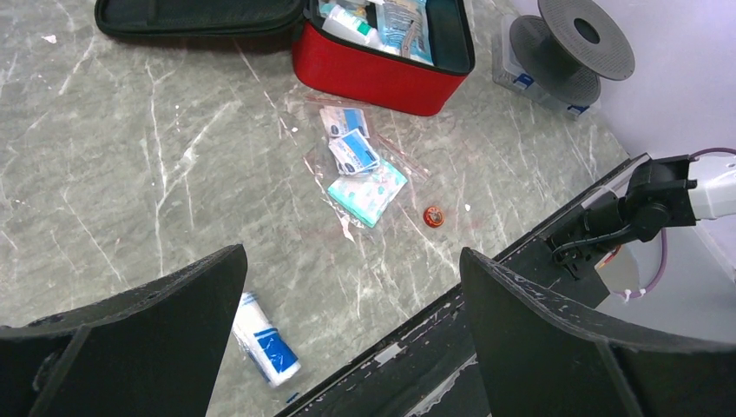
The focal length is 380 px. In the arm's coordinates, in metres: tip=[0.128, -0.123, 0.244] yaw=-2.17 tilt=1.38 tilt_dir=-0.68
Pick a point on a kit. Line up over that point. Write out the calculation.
Kit: pixel (351, 69)
Where the gripper would land: (268, 332)
Error right in the picture ~ 0.053 m
Error up in the picture ~ 0.302 m
Picture right, in the arm's axes = (cos(yaw), sin(yaw)) = (cos(-2.17), sin(-2.17)) = (-0.564, -0.826)
Picture up, in the arm's axes = (-sin(yaw), cos(yaw)) = (0.826, -0.564)
Move = error right * picture right + error up * picture up = 0.053 * (-0.564, -0.826) + 0.302 * (0.826, -0.564) = (0.220, -0.214) m
Target = tip + move = (0.128, -0.123) + (0.220, -0.214) = (0.348, -0.337) m
Length of the move = sqrt(0.220**2 + (-0.214)**2) = 0.307 m
Lined up already (within 0.02 m)? 0.307 >= 0.02, so no
